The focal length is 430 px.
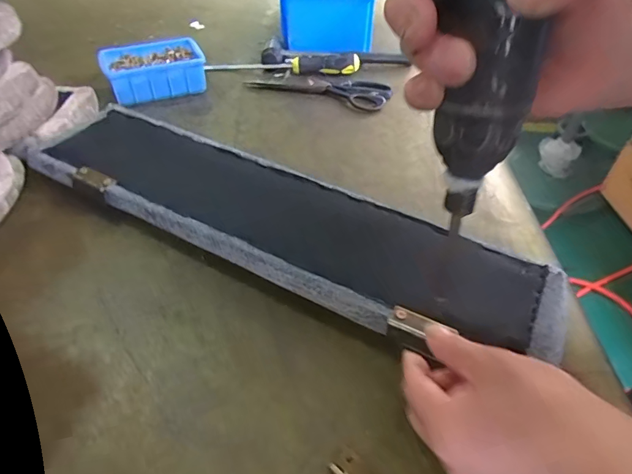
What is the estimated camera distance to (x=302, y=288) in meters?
0.372

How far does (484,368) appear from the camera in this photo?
0.839 ft

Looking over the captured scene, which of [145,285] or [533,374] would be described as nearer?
[533,374]

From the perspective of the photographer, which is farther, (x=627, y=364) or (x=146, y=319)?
(x=627, y=364)

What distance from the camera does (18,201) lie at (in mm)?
472

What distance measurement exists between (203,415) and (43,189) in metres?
0.328

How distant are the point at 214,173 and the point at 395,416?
313 millimetres

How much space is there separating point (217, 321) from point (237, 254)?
61 mm

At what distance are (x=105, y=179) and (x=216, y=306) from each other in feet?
0.612

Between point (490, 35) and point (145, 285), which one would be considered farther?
point (145, 285)

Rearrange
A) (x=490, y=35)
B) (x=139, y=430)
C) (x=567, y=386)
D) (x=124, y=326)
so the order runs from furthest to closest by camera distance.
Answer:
(x=124, y=326) > (x=139, y=430) > (x=567, y=386) > (x=490, y=35)

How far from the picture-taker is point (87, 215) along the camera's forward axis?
1.514 feet

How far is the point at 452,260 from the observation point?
1.260 ft

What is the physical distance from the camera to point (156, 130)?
0.515 m

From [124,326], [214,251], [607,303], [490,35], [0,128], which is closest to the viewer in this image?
[490,35]

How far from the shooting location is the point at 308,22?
716 millimetres

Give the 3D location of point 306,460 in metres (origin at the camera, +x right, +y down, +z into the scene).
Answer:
(-0.007, 0.154, 0.300)

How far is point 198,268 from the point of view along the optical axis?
41.1 cm

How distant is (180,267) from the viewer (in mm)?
412

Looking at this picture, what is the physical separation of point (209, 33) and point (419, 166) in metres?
0.541

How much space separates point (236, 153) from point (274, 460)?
31.8cm

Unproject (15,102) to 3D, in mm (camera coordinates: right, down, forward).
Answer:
(-319, -143, 462)

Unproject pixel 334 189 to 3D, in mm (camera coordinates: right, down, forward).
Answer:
(19, -49, 450)
